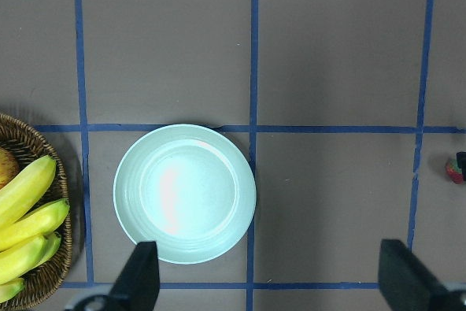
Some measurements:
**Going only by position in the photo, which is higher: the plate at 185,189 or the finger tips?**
the plate at 185,189

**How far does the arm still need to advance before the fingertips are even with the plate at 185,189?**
0.355 meters

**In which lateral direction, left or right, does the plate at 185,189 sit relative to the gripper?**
left

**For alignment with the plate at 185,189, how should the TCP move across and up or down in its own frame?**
0.100 meters to the left; 0.080 meters down

